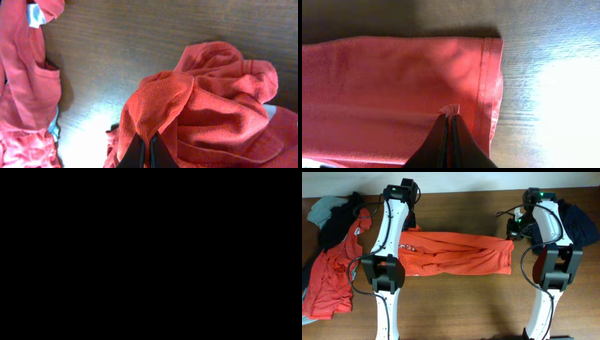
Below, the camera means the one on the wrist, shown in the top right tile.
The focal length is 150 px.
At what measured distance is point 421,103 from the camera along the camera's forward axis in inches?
6.25

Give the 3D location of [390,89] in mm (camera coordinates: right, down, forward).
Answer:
(-64, 6, 163)

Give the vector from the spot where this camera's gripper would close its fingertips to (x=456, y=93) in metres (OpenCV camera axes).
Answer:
(0.007, -0.025, 0.051)

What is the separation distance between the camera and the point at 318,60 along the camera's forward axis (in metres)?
0.171

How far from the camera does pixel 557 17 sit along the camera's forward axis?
10.9 cm

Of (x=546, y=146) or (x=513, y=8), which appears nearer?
(x=513, y=8)

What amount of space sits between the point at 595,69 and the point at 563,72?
21 millimetres

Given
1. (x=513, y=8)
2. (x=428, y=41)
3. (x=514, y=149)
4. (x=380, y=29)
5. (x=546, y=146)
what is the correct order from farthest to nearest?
(x=514, y=149) → (x=546, y=146) → (x=380, y=29) → (x=428, y=41) → (x=513, y=8)

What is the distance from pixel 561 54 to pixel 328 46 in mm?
229

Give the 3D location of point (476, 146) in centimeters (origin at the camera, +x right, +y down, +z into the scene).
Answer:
(1.1, 2.5, 6.0)

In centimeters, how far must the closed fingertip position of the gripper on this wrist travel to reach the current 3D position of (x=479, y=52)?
7.3

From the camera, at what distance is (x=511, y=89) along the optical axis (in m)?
0.155

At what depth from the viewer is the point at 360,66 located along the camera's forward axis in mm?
163

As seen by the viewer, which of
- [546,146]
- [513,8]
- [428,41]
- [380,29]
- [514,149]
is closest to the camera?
[513,8]

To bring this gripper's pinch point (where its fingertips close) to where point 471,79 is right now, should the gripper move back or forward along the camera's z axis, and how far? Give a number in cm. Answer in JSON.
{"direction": "forward", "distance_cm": 4.1}

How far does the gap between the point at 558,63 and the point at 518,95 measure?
0.152 ft

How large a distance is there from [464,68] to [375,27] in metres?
0.103

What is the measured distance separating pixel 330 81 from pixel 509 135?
22.6 centimetres

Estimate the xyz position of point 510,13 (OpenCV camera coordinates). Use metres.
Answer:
(0.047, -0.054, 0.116)

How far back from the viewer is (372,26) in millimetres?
157

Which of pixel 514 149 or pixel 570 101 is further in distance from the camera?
pixel 514 149

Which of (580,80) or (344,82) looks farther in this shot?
(344,82)

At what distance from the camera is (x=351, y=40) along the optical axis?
6.12 inches

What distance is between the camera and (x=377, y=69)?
0.524 ft

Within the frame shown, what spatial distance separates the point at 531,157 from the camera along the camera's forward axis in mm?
209

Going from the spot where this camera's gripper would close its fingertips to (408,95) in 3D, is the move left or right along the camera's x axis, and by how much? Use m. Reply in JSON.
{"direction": "left", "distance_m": 0.043}

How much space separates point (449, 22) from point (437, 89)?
6.3 cm
